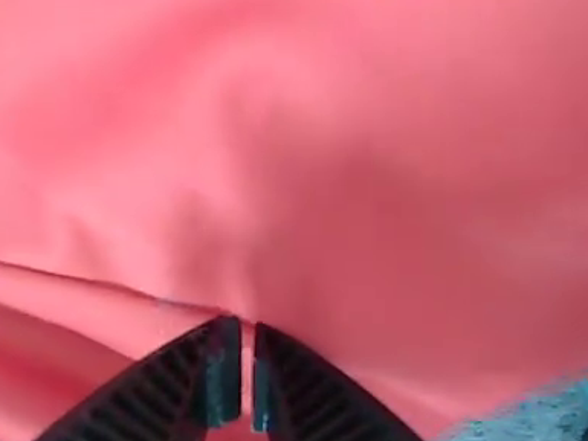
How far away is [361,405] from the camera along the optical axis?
10.6cm

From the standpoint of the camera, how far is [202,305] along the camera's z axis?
0.14m

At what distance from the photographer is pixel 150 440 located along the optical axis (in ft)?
0.32

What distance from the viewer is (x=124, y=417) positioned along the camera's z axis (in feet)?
0.33

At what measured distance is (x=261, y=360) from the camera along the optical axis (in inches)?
4.75

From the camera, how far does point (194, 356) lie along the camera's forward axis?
119 millimetres

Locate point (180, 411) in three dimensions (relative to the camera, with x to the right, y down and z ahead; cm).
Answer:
(-1.7, 2.9, 10.4)

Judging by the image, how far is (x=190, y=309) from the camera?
0.446 feet

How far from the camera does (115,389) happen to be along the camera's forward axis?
0.11 m

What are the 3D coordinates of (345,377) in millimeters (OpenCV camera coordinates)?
(9, 26, 115)

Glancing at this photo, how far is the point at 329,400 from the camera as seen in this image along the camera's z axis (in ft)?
0.35
